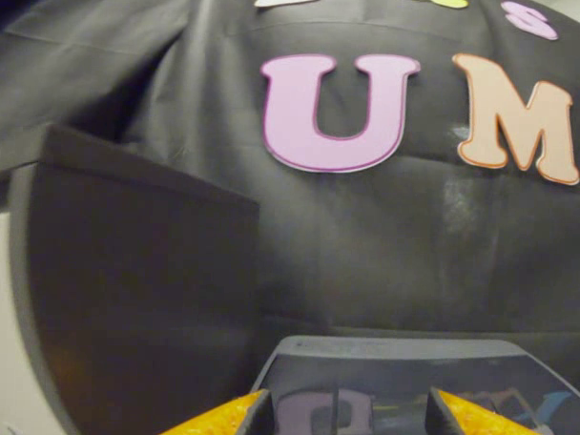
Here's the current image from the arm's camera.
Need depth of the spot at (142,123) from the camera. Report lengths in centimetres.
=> Around 60.4 cm.
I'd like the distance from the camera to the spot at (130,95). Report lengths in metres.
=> About 0.597 m.
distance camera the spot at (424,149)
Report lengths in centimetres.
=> That's 50.2 cm.
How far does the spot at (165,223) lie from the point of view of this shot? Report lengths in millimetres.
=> Roughly 180 mm.
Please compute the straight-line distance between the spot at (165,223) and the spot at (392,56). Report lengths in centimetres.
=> Somewhere around 56.4 cm.
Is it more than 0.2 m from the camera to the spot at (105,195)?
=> no
